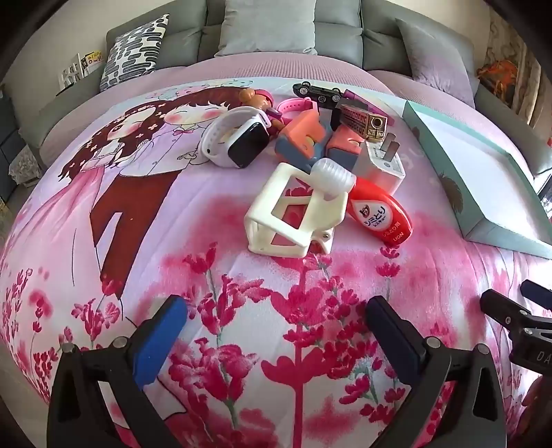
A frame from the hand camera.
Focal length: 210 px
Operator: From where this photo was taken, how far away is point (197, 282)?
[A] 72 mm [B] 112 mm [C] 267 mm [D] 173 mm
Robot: B
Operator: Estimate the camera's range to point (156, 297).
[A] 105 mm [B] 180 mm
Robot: A
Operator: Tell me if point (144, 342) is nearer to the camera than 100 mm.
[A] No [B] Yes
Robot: B
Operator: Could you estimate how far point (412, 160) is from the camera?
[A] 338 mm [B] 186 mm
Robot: B
